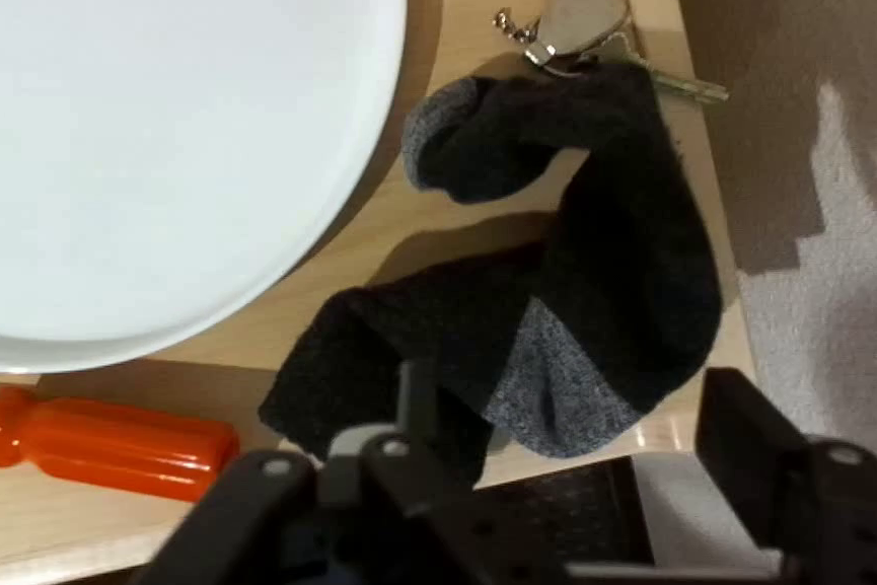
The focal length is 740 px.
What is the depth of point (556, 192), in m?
0.28
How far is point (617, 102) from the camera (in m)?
0.25
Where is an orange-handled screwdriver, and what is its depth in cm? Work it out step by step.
Pixel: (98, 443)
Edges: (8, 465), (21, 388)
Apparent size = √((21 - 8)² + (465 - 388)²) = 78 px
True size ≈ 2.7 cm
Distance from the camera = focal length · true size / apparent size = 740 · 2.7 / 78 = 25.6 cm
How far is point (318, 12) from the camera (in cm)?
27.3
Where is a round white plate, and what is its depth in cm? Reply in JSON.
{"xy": [89, 116], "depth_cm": 27.0}
